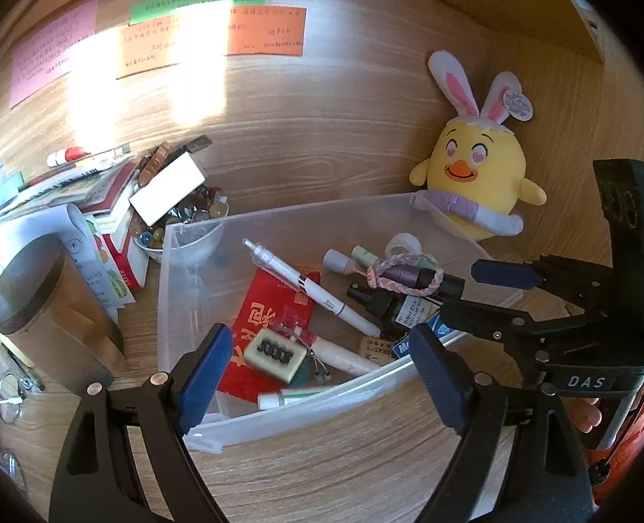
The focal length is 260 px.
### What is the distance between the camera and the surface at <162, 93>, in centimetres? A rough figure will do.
The camera is 18 cm from the surface at <162, 93>.

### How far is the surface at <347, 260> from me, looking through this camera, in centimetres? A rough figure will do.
Depth: 25 cm.

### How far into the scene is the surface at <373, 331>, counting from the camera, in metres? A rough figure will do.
Roughly 0.20 m from the viewpoint.

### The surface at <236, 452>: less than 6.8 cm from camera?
No

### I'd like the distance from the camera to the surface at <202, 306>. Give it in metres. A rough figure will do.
Depth: 0.21 m.

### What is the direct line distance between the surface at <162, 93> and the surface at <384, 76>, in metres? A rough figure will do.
~0.27 m

